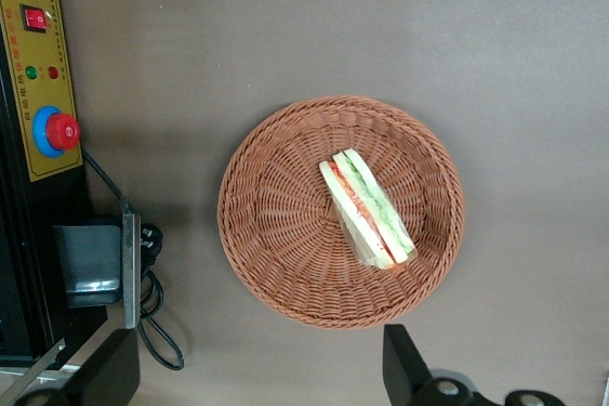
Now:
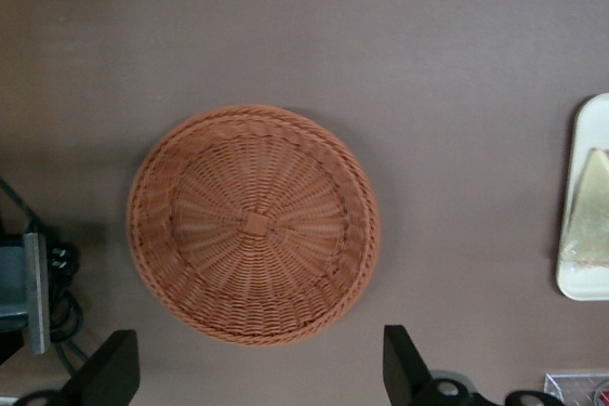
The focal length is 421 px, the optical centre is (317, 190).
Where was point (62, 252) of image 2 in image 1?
[149, 233]
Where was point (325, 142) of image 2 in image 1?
[417, 134]
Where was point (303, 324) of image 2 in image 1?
[380, 309]
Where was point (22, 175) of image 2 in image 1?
[113, 158]
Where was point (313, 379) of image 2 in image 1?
[379, 363]
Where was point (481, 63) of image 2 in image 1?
[571, 59]
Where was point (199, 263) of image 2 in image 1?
[279, 247]
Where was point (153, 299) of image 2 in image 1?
[230, 280]
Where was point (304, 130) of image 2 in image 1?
[397, 121]
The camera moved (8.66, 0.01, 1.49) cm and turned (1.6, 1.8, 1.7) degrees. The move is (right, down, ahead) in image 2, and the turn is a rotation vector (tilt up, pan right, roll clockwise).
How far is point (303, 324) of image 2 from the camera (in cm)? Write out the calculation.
Same point in image 1: (380, 309)
Lens distortion: small
Without the rotation = (380, 309) rotated by (-1.6, -1.8, -1.7) degrees = (371, 320)
Parallax in x = 371 - 303 = 68 px
Pixels from centre = 371 - 317 = 54 px
Depth = (focal length · move right - pixels from centre · move ahead) / parallax = (421 · 8.66 - 54 · 1.49) / 68 = (3645.86 - 80.46) / 68 = 3565.4 / 68 = 52.4 cm
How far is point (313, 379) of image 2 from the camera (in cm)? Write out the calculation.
Same point in image 1: (379, 363)
Lens distortion: small
Without the rotation = (379, 363) rotated by (-1.6, -1.8, -1.7) degrees = (372, 374)
Parallax in x = 372 - 313 = 59 px
Pixels from centre = 372 - 317 = 55 px
Depth = (focal length · move right - pixels from centre · move ahead) / parallax = (421 · 8.66 - 55 · 1.49) / 59 = (3645.86 - 81.95) / 59 = 3563.91 / 59 = 60.4 cm
